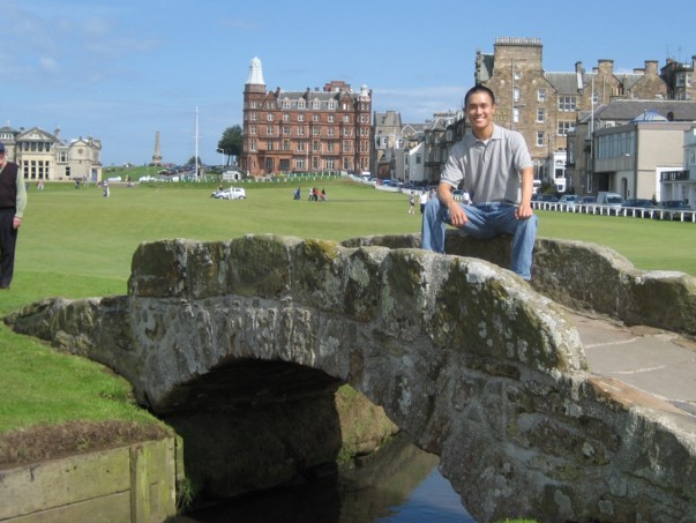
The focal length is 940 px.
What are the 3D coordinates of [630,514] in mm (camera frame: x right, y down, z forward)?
(2110, 1886, 6946)

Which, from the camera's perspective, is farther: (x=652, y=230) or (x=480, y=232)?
(x=652, y=230)

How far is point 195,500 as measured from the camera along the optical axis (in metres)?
13.9

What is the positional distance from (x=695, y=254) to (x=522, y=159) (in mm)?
19373

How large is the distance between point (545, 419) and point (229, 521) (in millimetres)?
7177

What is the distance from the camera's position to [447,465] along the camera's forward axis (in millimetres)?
8862

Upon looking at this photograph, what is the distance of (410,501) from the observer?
581 inches

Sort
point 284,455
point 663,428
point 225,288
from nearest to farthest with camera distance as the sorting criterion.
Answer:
point 663,428 → point 225,288 → point 284,455

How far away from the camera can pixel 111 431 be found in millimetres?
11895

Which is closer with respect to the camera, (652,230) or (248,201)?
(652,230)

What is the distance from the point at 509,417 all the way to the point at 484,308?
97cm

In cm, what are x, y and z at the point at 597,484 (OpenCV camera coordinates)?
(195, 174, 728)

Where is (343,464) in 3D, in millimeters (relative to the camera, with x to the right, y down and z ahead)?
(-80, 3599, 16664)

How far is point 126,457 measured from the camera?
1175 centimetres

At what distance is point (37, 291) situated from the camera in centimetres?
1671

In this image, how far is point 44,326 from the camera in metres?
14.4

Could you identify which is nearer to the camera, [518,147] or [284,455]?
[518,147]

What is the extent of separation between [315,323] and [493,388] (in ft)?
9.25

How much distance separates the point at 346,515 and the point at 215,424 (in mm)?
2474

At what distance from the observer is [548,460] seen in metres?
7.76

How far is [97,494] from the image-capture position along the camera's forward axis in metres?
11.2

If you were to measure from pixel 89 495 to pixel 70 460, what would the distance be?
62 cm

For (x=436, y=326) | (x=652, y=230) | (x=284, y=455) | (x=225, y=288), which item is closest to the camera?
(x=436, y=326)
